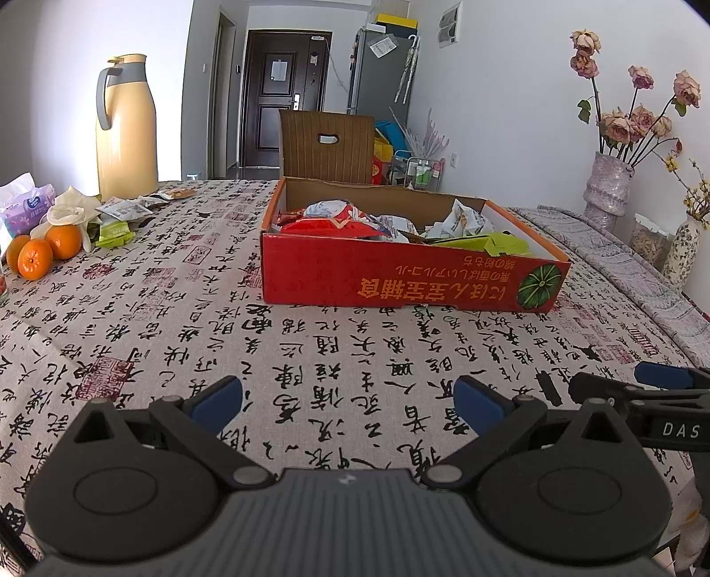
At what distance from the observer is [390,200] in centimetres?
48.3

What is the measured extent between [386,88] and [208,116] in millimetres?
1828

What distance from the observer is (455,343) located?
28.2 centimetres

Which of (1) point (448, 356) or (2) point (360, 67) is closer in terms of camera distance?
(1) point (448, 356)

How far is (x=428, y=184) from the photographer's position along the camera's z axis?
6.981 feet

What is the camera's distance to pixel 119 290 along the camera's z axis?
0.28 m

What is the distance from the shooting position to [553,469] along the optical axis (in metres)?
0.05

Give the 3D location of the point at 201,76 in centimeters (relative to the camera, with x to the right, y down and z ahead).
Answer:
(-139.0, -208.1, 238.6)

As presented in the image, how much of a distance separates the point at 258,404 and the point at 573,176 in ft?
3.98

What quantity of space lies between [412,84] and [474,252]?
308.4 cm

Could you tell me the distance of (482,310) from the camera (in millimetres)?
330

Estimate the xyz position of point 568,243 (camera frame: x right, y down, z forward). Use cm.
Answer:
(47.1, -11.5, 59.4)

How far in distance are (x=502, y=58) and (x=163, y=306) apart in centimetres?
180.8

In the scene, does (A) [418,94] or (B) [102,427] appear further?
(A) [418,94]

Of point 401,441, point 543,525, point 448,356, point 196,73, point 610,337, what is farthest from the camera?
point 196,73

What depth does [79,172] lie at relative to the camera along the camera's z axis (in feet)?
7.09

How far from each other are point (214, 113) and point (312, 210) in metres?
3.71

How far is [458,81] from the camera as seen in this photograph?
68.52 inches

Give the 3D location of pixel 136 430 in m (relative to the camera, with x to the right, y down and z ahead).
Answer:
(-0.060, 0.037, 0.074)

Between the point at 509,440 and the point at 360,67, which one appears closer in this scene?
the point at 509,440

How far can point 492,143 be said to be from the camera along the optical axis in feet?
4.73

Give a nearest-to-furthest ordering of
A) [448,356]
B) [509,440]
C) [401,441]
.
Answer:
1. [509,440]
2. [401,441]
3. [448,356]

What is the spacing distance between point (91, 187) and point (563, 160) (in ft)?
11.42
